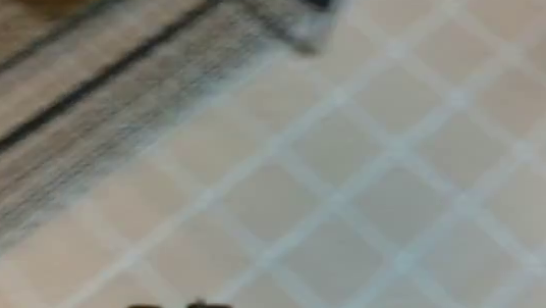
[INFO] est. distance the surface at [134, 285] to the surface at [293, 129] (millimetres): 118
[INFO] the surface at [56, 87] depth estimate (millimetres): 448
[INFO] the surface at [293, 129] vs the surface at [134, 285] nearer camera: surface at [134, 285]
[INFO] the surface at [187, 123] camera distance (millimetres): 454
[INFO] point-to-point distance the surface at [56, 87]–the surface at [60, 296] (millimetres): 111
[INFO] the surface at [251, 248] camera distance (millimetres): 421
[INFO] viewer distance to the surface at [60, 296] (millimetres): 393
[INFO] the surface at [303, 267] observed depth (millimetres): 421
